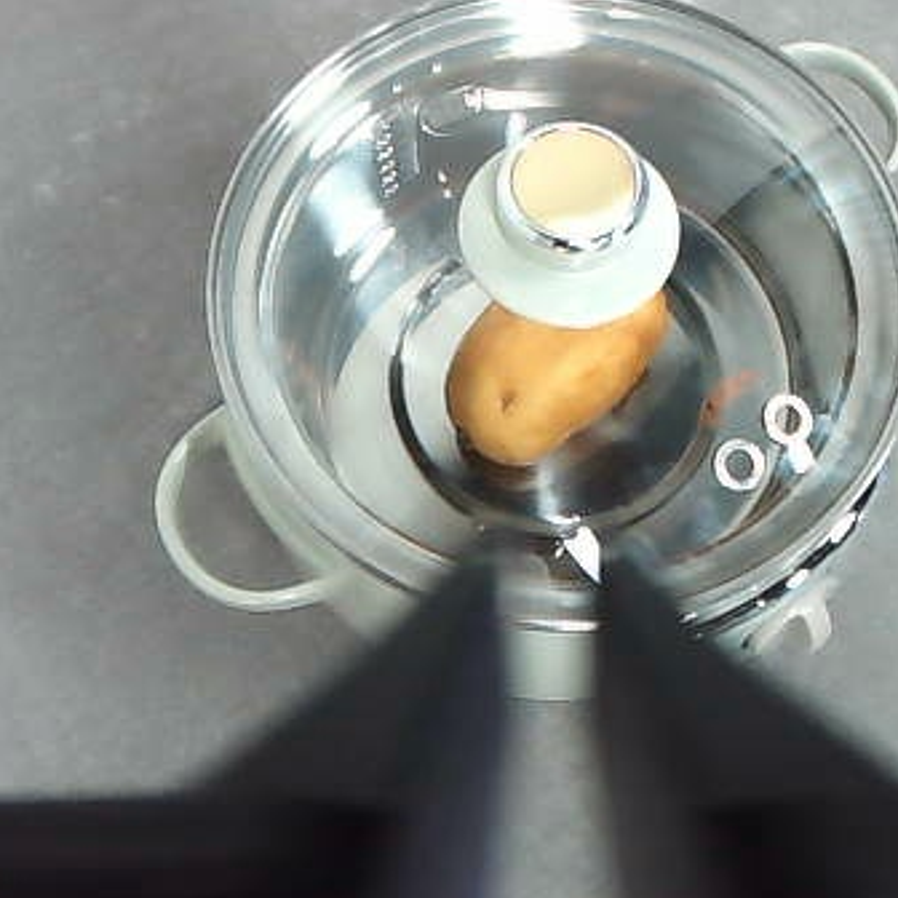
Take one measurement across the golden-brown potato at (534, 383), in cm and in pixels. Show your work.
Physical span ≈ 7.2 cm
Opposite edges: (446, 389), (643, 377)
Span in the image = sqrt((643 - 446)^2 + (389 - 377)^2) = 197 px
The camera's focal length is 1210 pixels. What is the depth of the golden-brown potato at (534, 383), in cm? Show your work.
Depth = focal length * physical span / span in the image = 1210 * 7.2 / 197 = 44.2 cm
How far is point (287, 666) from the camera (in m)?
0.488
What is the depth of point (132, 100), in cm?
60.1
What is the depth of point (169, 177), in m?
0.583
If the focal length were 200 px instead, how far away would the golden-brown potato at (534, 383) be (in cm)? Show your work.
Depth = focal length * physical span / span in the image = 200 * 7.2 / 197 = 7.3 cm
